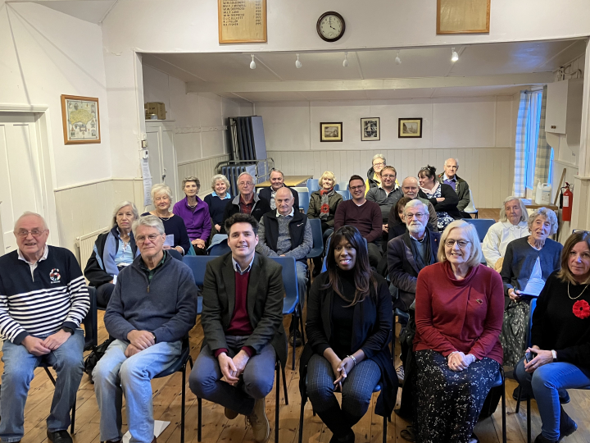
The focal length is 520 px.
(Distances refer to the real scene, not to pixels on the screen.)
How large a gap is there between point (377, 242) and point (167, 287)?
2391mm

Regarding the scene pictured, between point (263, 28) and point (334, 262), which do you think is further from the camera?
point (263, 28)

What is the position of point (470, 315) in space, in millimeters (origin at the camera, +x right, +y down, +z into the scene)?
(873, 466, 2570)

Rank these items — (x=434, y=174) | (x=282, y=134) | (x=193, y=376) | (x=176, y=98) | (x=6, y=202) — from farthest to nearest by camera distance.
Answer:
(x=282, y=134), (x=176, y=98), (x=434, y=174), (x=6, y=202), (x=193, y=376)

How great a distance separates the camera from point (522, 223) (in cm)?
390

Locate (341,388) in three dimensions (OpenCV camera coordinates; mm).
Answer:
(229, 823, 2576)

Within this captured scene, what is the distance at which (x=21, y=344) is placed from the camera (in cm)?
287

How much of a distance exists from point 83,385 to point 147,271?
1204mm

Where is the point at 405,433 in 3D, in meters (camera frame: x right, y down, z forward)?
(0.60, 1.16, 2.85)

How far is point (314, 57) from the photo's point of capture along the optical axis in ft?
20.9

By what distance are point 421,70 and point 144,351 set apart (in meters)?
6.27

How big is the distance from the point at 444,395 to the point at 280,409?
112 centimetres

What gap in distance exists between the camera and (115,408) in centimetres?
267

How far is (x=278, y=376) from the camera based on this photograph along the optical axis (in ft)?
9.45

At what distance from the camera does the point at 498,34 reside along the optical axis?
15.9 feet

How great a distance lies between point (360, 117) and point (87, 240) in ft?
25.0

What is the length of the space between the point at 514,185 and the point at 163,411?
352 inches

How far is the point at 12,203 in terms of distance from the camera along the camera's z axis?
14.9ft

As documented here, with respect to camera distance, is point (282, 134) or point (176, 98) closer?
point (176, 98)

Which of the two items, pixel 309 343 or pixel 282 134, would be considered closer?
pixel 309 343

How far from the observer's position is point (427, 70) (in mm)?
7623

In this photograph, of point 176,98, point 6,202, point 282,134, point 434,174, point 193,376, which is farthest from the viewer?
point 282,134

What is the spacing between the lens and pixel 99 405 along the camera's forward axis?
2.65 metres
